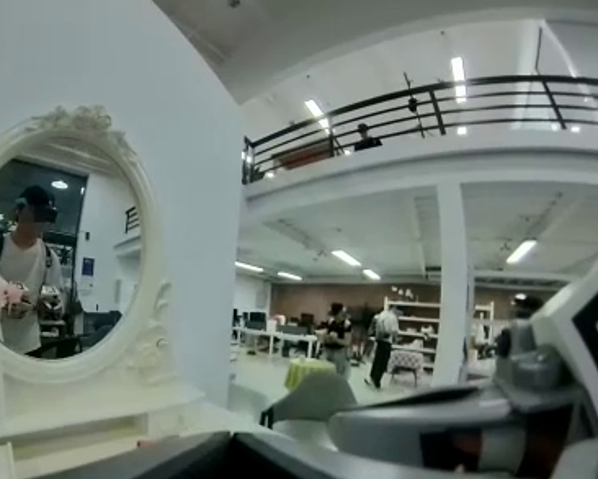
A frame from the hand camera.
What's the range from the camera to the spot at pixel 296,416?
108.2 cm
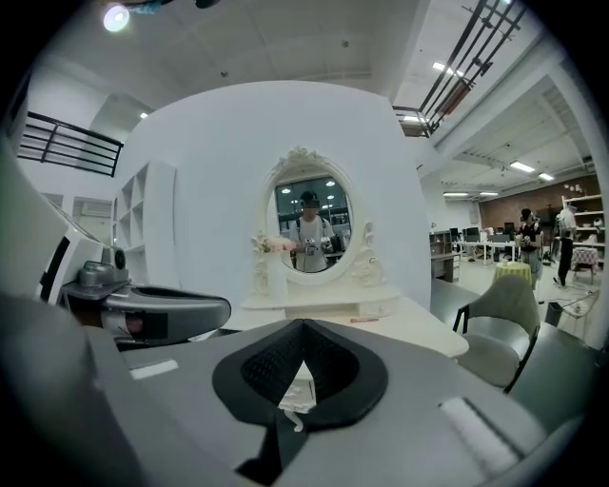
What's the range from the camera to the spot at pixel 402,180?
65.1 cm
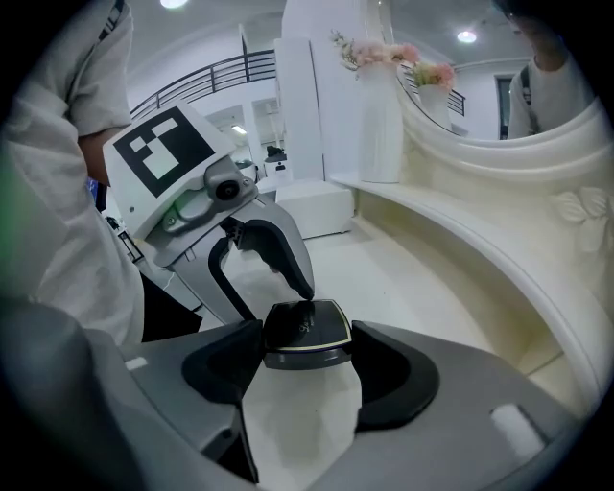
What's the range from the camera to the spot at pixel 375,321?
13.2 cm
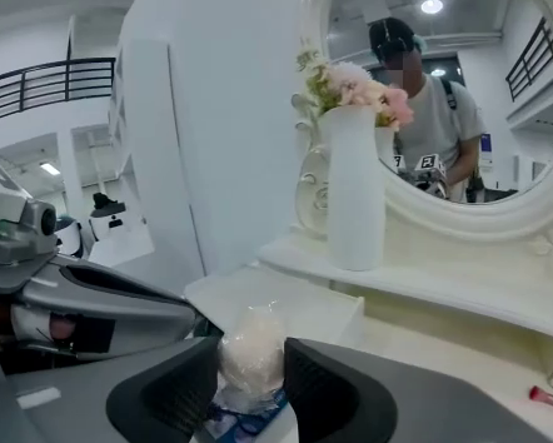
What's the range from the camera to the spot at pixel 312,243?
41.8 cm
